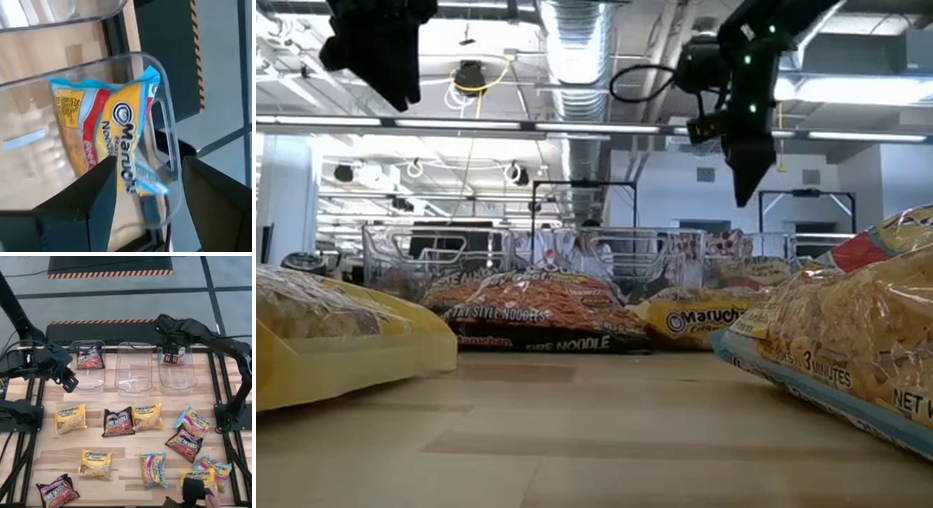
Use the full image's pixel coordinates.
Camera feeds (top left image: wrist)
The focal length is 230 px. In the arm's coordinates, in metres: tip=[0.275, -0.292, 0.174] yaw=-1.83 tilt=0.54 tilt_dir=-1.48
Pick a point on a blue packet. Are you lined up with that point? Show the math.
Blue packet: pixel (106, 133)
Where the gripper would land: (72, 125)
Gap right in the picture ~ 0.022 m
Gap up in the picture ~ -0.004 m
Picture right, in the arm's axes = (cos(yaw), sin(yaw)) = (cos(-1.83), sin(-1.83)) = (-0.256, -0.967)
Picture up, in the arm's axes = (-sin(yaw), cos(yaw)) = (0.967, -0.256)
Move = gap right * picture right + gap up * picture up = 0.022 * (-0.256, -0.967) + (-0.004) * (0.967, -0.256) = (-0.009, -0.020) m
Goal = tip + move = (0.275, -0.292) + (-0.009, -0.020) = (0.266, -0.312) m
Distance to move = sqrt((-0.009)**2 + (-0.020)**2) = 0.022 m
Lined up (within 0.02 m)? 0.022 >= 0.02, so no
